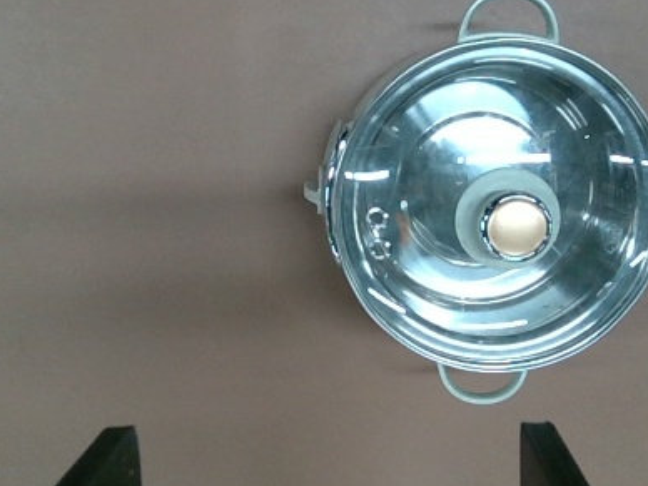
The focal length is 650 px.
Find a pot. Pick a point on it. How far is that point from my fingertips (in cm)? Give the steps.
Where the fingertips would meet: pixel (330, 435), depth ≈ 16.4 cm
Pot: pixel (490, 192), depth ≈ 41.9 cm
Forward = object depth − fingertip depth = 41.9 − 16.4 = 25.5 cm
Right of the fingertips ≈ 8.6 cm
Down from the fingertips ≈ -6.4 cm
Distance = √(forward² + right² + down²) = √(25.5² + 8.6² + (-6.4)²) = 27.7 cm
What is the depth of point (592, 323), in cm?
48.0
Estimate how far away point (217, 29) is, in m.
0.567
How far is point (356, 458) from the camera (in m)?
0.630
